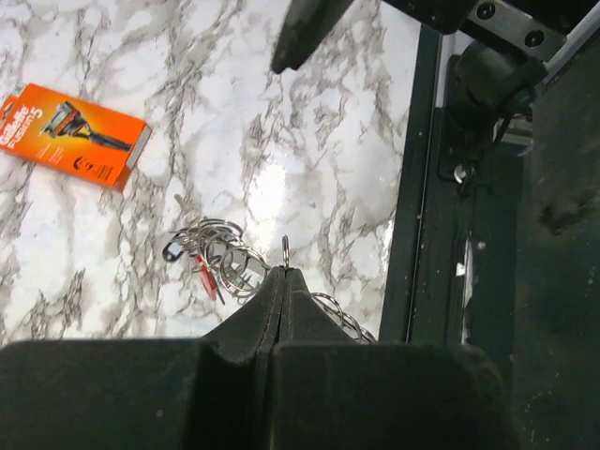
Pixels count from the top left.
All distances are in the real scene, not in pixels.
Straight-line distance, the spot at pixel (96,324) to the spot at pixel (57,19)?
About 46.6 cm
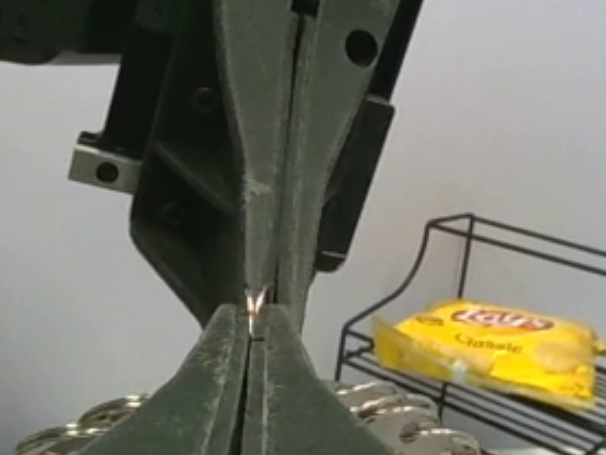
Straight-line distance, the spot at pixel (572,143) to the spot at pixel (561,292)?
About 15.9 cm
